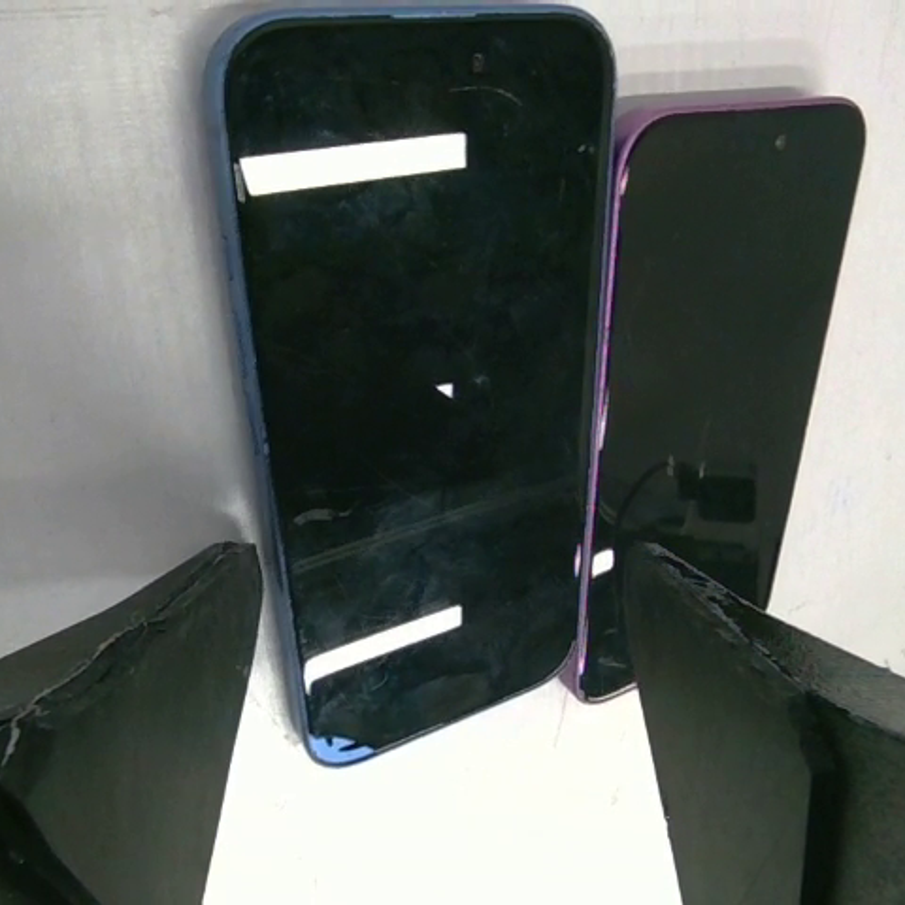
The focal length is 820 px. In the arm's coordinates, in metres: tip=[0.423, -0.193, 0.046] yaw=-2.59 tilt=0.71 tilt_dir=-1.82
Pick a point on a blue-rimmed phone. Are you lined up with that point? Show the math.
Blue-rimmed phone: pixel (421, 361)
Where the gripper would land if lowered straight down: (397, 526)
Gap right in the picture ≈ 0.005 m
Gap up in the picture ≈ 0.033 m
Picture right, in the arm's axes = (cos(yaw), sin(yaw)) = (cos(-2.59), sin(-2.59)) = (-0.852, -0.524)
Picture up, in the arm's axes = (-sin(yaw), cos(yaw)) = (0.524, -0.852)
Move = gap right × picture right + gap up × picture up = 0.005 × (-0.852, -0.524) + 0.033 × (0.524, -0.852) = (0.013, -0.031) m
New position = tip + move = (0.423, -0.193) + (0.013, -0.031) = (0.436, -0.224) m
Distance to move = √(0.013² + (-0.031)²) = 0.034 m
Lined up (within 0.02 m)? 0.034 ≥ 0.02, so no
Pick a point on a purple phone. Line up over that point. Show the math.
Purple phone: pixel (721, 361)
Where the gripper would land if lowered straight down: (397, 526)
Gap right in the picture ≈ 0.083 m
Gap up in the picture ≈ 0.022 m
Picture right, in the arm's axes = (cos(yaw), sin(yaw)) = (cos(-2.59), sin(-2.59)) = (-0.852, -0.524)
Picture up, in the arm's axes = (-sin(yaw), cos(yaw)) = (0.524, -0.852)
Move = gap right × picture right + gap up × picture up = 0.083 × (-0.852, -0.524) + 0.022 × (0.524, -0.852) = (-0.059, -0.062) m
New position = tip + move = (0.423, -0.193) + (-0.059, -0.062) = (0.364, -0.255) m
Distance to move = √((-0.059)² + (-0.062)²) = 0.086 m
Lined up already (within 0.02 m)? 0.086 ≥ 0.02, so no
